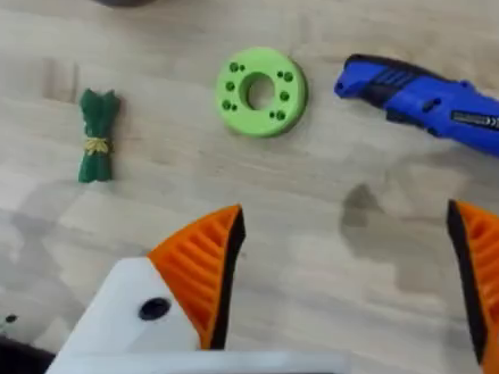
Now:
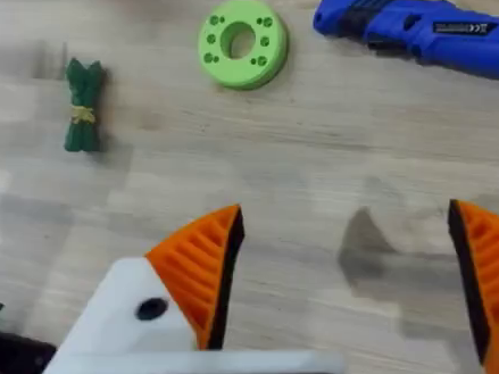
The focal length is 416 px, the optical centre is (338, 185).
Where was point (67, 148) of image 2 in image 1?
[81, 179]
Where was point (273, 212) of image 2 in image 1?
[282, 259]
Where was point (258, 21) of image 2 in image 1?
[279, 74]
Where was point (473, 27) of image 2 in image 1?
[489, 121]
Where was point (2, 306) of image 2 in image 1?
[16, 318]
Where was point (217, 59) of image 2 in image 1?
[235, 107]
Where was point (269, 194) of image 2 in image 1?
[280, 242]
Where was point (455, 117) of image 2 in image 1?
[463, 190]
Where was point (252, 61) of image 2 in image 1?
[271, 115]
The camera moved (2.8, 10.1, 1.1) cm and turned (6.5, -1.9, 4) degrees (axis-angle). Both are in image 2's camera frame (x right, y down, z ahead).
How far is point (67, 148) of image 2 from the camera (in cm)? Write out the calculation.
In image 1: (81, 179)
Lens distortion: small
Without the rotation = (81, 179) rotated by (-6.5, 1.9, -4) degrees = (100, 243)
Parallax in y = 243 - 148 = 95 px
Pixels from centre = 243 - 185 = 58 px
Depth = (focal length * move down - pixels from centre * move ahead) / parallax = (416 * 10.1 - 58 * 1.1) / 95 = (4201.6 - 63.8) / 95 = 4137.8 / 95 = 43.6 cm
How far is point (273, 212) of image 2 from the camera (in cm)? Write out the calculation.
In image 1: (282, 259)
Lens distortion: small
Without the rotation = (282, 259) rotated by (-6.5, 1.9, -4) degrees = (302, 312)
Parallax in y = 312 - 212 = 100 px
Pixels from centre = 312 - 185 = 127 px
Depth = (focal length * move down - pixels from centre * move ahead) / parallax = (416 * 10.1 - 127 * 1.1) / 100 = (4201.6 - 139.7) / 100 = 4061.9 / 100 = 40.6 cm
